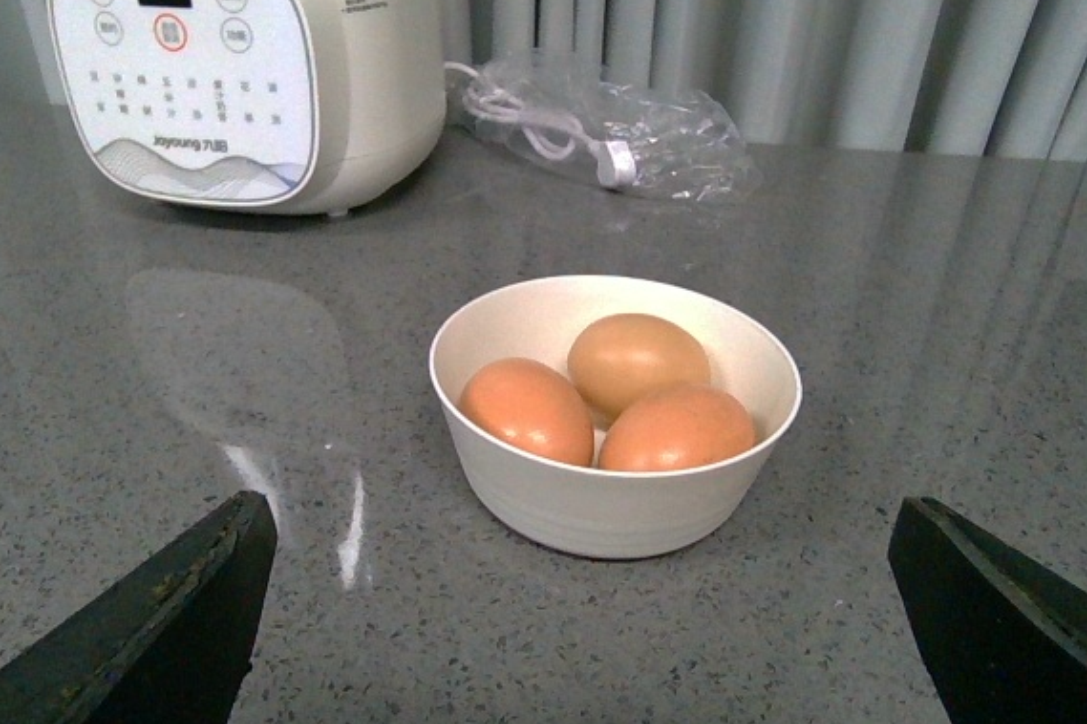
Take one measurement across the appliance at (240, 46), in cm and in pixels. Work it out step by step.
Actual size ~ 21.9 cm
Edge pixels: (56, 46), (440, 46)
Size in the image = 440 - 56 = 384 px
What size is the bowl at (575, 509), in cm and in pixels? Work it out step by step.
Actual size ~ 10.5 cm
Edge pixels: (446, 417), (793, 417)
Size in the image = 793 - 446 = 347 px
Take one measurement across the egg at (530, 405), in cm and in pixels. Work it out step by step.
Actual size ~ 4.5 cm
Edge pixels: (472, 376), (593, 437)
Size in the image = sqrt((593 - 472)**2 + (437 - 376)**2) = 136 px
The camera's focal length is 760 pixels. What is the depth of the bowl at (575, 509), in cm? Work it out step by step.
Depth = focal length * actual size / size in the image = 760 * 10.5 / 347 = 23.0 cm
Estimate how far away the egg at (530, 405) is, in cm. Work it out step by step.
Depth = focal length * actual size / size in the image = 760 * 4.5 / 136 = 25.1 cm
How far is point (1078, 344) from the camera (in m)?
0.360
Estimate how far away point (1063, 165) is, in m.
0.609
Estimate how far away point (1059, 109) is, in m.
0.611
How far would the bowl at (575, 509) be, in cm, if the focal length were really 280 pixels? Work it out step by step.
Depth = focal length * actual size / size in the image = 280 * 10.5 / 347 = 8.5 cm
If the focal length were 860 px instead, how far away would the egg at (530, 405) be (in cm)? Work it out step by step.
Depth = focal length * actual size / size in the image = 860 * 4.5 / 136 = 28.5 cm
